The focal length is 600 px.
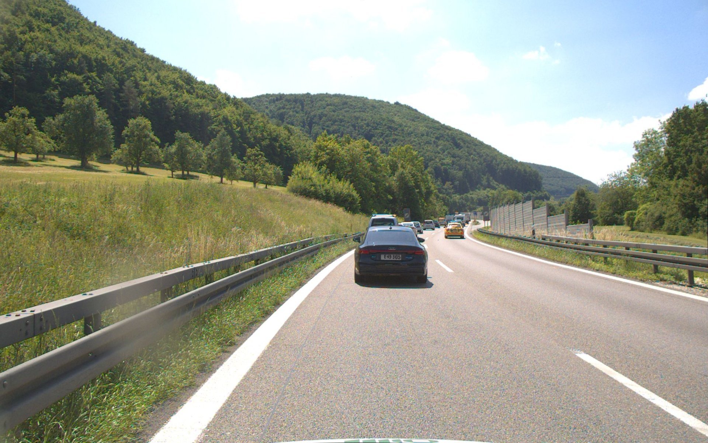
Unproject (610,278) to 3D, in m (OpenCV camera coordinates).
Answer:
(7.03, 1.63, 16.68)

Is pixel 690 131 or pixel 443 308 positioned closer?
pixel 443 308

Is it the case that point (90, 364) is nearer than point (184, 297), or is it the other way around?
point (90, 364)

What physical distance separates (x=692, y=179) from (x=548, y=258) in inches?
1865

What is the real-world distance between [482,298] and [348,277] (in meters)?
5.37

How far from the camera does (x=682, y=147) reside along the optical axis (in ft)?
239

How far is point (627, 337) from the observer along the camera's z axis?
27.2 ft

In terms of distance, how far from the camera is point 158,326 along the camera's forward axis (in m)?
5.79

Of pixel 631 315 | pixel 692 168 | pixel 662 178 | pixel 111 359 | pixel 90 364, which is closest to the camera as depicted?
pixel 90 364

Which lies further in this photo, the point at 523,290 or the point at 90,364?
the point at 523,290

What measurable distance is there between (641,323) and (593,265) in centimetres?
1181

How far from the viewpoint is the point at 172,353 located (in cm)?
590

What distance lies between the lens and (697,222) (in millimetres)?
61439

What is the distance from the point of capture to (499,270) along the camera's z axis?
19.5 m

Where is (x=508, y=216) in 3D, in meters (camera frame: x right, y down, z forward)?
(13.27, -0.10, 53.04)

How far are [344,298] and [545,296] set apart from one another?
4278mm

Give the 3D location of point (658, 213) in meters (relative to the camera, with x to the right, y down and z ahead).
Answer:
(34.92, -0.51, 69.56)

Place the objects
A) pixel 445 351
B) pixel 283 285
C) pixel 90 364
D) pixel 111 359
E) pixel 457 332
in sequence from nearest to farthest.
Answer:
1. pixel 90 364
2. pixel 111 359
3. pixel 445 351
4. pixel 457 332
5. pixel 283 285

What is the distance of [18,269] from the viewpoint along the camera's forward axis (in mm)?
9034

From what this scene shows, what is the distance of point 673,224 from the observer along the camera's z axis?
214ft

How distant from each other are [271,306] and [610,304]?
653cm

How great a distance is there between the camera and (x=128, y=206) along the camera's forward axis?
20.7m

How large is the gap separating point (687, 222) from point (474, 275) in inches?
2158
